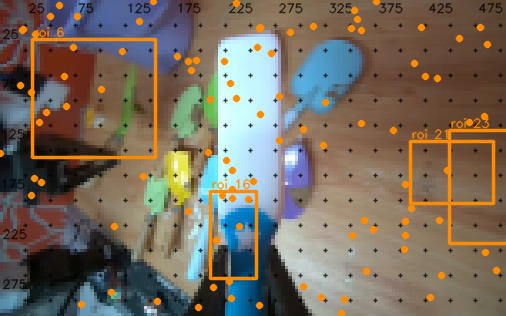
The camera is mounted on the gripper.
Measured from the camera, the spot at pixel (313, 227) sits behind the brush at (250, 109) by 167 mm.
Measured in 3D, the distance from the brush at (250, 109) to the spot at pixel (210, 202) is 277 mm.
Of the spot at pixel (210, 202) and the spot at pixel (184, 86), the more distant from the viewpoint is the spot at pixel (184, 86).
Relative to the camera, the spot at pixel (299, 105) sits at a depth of 254 mm.
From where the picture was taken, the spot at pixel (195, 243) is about 343 mm away.
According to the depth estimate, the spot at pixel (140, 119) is 460 mm from the camera.
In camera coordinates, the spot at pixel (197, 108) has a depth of 362 mm.
